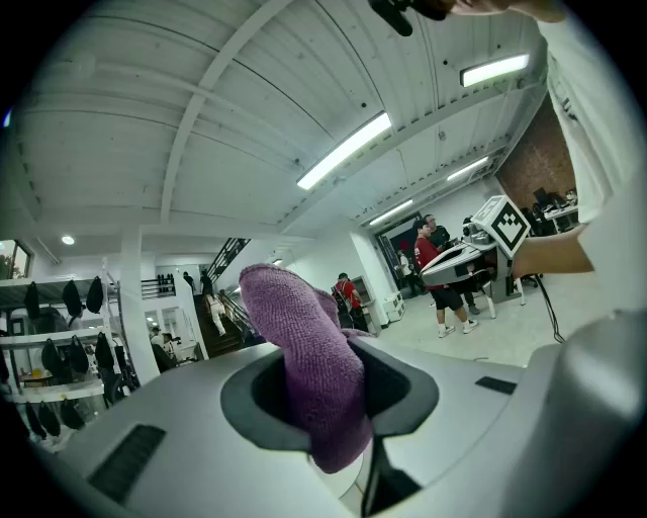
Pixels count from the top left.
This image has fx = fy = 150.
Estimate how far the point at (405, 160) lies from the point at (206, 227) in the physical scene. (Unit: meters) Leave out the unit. 3.544
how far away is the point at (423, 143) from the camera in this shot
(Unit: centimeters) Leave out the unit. 195.7
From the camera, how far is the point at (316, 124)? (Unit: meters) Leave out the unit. 1.336
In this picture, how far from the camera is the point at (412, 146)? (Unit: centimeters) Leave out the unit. 200.4
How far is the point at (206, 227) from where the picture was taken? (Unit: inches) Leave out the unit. 76.0
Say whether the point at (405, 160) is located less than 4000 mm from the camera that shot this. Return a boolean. true
